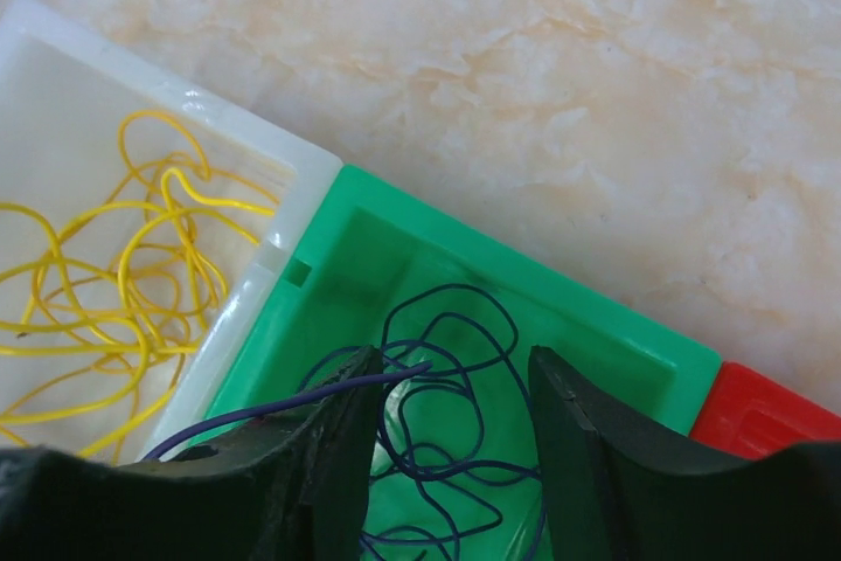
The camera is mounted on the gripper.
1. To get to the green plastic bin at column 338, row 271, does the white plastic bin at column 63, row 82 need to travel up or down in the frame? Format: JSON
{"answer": "down"}
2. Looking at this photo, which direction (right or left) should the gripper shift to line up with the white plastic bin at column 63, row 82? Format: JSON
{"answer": "left"}
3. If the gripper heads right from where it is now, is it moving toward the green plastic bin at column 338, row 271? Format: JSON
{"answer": false}
